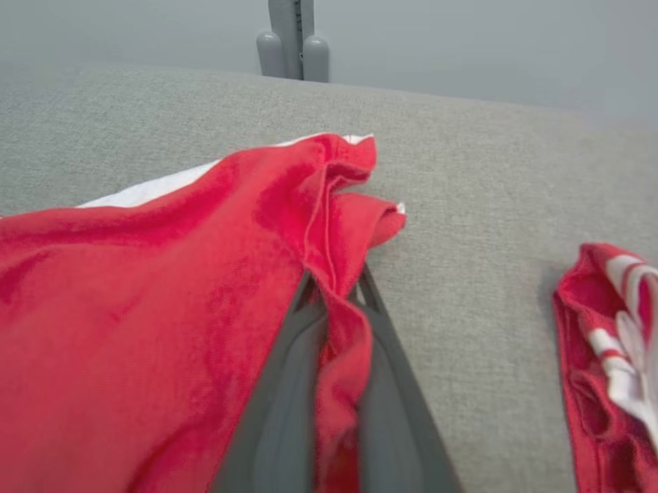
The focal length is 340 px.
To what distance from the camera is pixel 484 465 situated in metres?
0.127

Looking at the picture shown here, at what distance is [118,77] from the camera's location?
10.38 inches

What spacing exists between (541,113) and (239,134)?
0.229 metres

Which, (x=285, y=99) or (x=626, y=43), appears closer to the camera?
(x=285, y=99)

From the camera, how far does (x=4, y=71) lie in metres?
0.266

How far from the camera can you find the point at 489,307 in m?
0.159

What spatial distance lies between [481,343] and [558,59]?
0.489m

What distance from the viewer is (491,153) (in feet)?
0.713

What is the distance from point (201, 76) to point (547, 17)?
43.0 centimetres

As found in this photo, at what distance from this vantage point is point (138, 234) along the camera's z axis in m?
0.146

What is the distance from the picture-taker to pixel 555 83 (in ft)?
1.548

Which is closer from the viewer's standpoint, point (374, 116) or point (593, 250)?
point (593, 250)

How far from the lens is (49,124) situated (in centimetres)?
22.4

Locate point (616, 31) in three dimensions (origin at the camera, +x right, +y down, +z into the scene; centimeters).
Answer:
(36.7, -27.5, 39.6)

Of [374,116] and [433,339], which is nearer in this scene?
[433,339]

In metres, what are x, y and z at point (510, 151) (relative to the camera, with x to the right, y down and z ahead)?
(0.121, -0.064, 0.219)

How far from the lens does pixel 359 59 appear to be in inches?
19.78

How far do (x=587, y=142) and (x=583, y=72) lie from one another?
1.073 feet

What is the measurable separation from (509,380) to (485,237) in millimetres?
73

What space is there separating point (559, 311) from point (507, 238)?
0.045 metres

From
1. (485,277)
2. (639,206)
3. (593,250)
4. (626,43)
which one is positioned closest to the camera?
(593,250)

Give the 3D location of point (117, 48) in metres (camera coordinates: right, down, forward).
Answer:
(-0.352, -0.329, 0.552)

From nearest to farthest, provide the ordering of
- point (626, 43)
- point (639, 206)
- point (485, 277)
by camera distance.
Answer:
point (485, 277)
point (639, 206)
point (626, 43)
